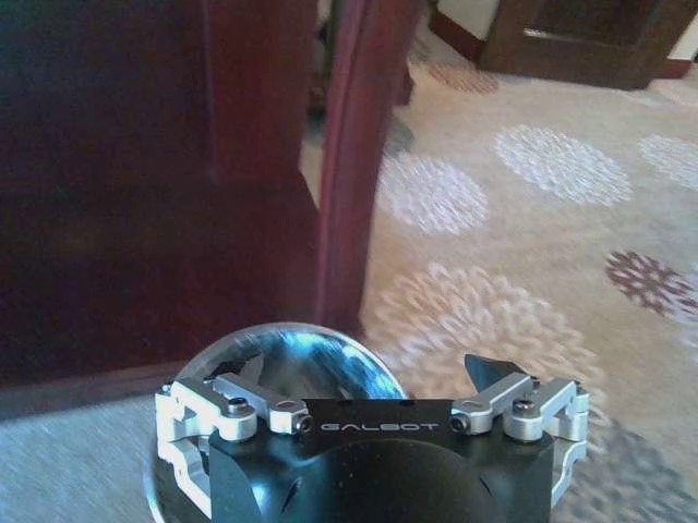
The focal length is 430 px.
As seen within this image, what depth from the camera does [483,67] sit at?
1.623 metres

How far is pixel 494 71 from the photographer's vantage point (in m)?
1.632

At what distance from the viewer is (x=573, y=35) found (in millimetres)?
1570

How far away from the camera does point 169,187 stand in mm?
778

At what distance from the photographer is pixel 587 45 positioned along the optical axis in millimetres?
1579

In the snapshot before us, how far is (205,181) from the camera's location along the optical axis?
2.627 ft

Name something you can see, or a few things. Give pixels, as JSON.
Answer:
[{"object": "bin", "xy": [315, 360]}]
